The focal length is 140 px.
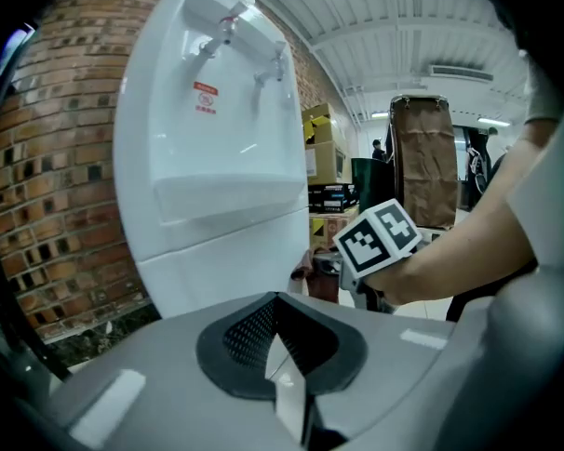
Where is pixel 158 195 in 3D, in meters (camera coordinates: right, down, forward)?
(-0.090, -0.022, 0.081)

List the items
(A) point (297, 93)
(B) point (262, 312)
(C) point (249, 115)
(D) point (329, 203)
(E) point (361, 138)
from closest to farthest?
1. (B) point (262, 312)
2. (C) point (249, 115)
3. (A) point (297, 93)
4. (D) point (329, 203)
5. (E) point (361, 138)

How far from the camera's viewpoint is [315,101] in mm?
1260

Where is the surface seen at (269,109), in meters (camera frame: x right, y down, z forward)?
(-0.021, -0.214, 0.213)

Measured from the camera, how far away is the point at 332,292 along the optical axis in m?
0.247

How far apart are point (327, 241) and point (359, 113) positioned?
4963 mm

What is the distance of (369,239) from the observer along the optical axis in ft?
0.475

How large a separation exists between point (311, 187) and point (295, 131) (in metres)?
0.561

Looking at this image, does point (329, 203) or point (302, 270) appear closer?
point (302, 270)

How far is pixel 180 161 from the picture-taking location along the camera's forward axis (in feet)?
0.366

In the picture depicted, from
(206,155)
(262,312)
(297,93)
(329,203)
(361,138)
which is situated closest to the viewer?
(262,312)

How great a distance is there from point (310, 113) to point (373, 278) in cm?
87.4

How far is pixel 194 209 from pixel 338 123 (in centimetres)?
99.8

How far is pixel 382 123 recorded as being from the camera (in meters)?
3.250

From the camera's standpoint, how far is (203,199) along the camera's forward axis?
0.107m

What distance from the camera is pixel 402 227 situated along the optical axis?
0.136 m

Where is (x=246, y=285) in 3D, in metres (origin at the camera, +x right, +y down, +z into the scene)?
(-0.044, 0.076, 0.164)

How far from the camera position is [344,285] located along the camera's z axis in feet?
0.606

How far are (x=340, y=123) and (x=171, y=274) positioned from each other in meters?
1.107

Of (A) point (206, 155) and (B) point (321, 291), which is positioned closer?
(A) point (206, 155)

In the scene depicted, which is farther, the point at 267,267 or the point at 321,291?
the point at 321,291

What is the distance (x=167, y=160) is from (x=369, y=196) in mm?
1502

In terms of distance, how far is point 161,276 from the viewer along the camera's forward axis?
8.6 cm
